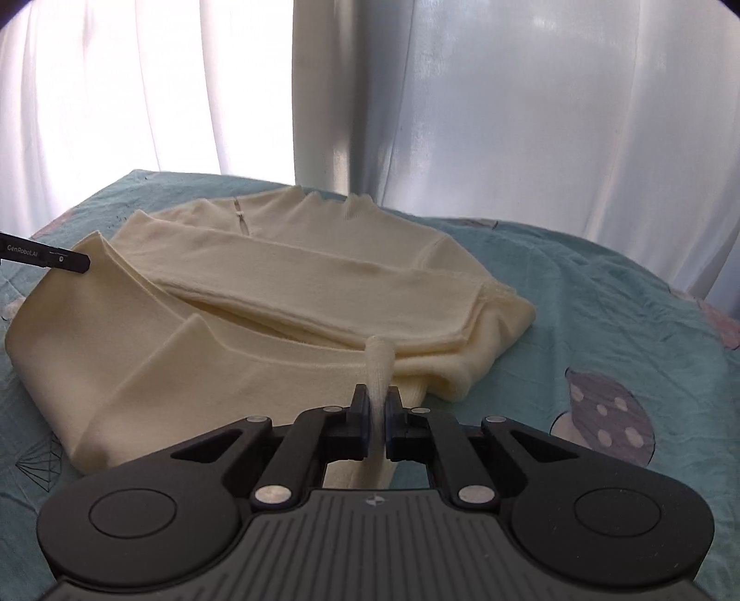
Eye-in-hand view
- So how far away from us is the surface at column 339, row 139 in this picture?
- 48.0 centimetres
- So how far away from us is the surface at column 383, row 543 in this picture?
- 4.5 centimetres
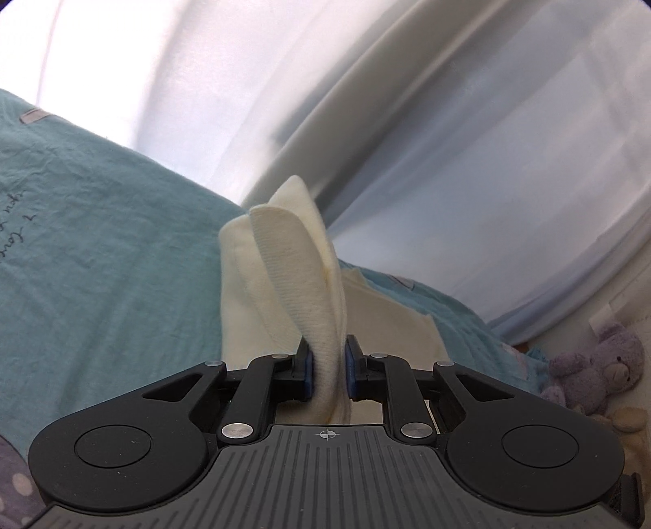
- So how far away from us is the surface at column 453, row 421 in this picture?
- 7.0 centimetres
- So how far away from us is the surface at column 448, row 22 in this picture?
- 22.9 centimetres
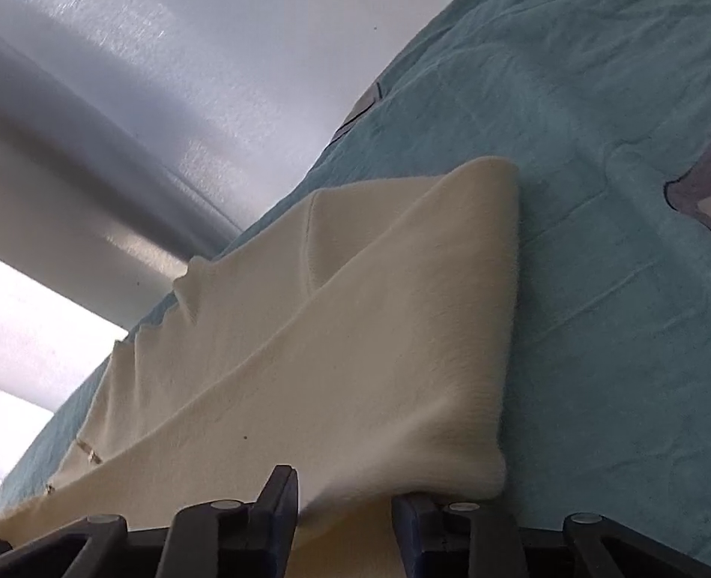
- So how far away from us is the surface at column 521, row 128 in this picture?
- 22.0 centimetres
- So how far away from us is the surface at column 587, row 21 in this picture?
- 22.3 centimetres
